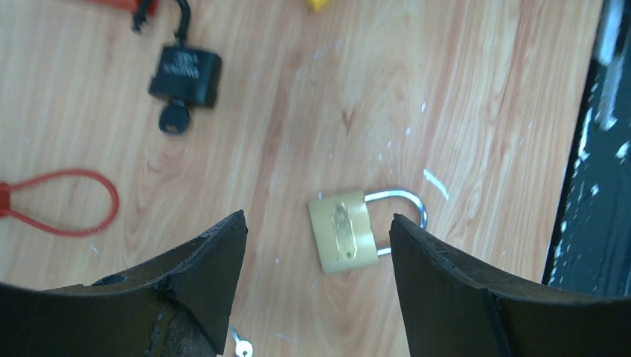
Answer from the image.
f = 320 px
Suppose someone rolled the padlock directly at the key at [242, 342]. Would it head toward the left or right of the photo?
a. right
b. left
b. left
If the arm must approach the key at [242, 342] from the side without crossing over the padlock in the image, should it come from the right or left?
a. left
b. right
a. left
